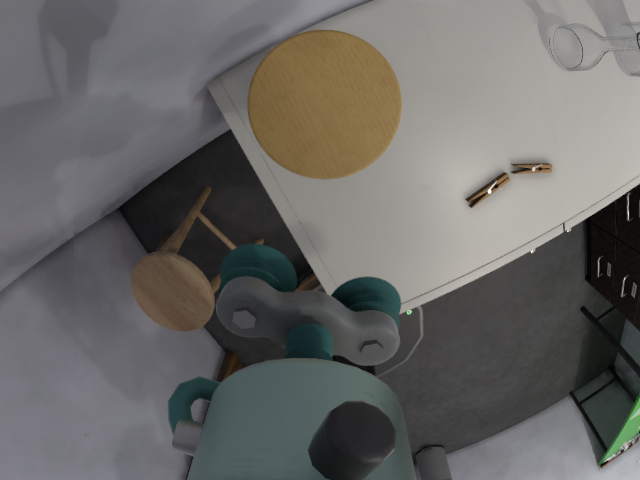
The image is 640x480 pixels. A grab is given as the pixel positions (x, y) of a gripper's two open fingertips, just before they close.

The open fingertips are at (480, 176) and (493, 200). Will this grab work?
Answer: Yes

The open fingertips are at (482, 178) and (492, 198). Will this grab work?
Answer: Yes

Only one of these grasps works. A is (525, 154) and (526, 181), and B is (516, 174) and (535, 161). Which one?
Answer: A

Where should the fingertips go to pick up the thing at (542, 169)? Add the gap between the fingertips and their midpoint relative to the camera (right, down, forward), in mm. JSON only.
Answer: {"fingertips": [[530, 181], [531, 155]], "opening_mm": 38, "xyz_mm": [300, -102, 367]}

